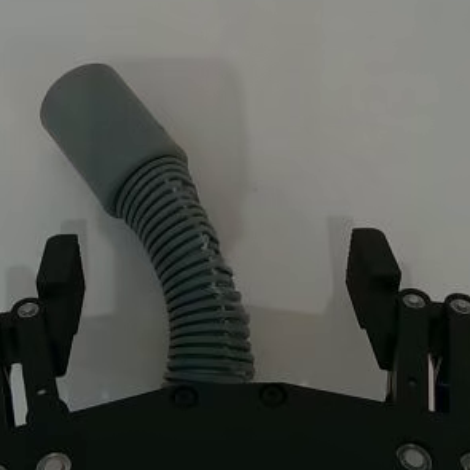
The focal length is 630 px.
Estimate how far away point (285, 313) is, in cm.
17.3
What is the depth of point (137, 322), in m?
0.18
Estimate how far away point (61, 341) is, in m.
0.15
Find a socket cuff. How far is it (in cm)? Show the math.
Location: (101, 136)
Edges: (71, 163), (142, 104)
Span in pixels = √((142 − 71)² + (163 − 104)²) = 92 px
Actual span ≈ 2.6 cm
Depth = focal length × actual span / span in pixels = 630 × 2.6 / 92 = 17.8 cm
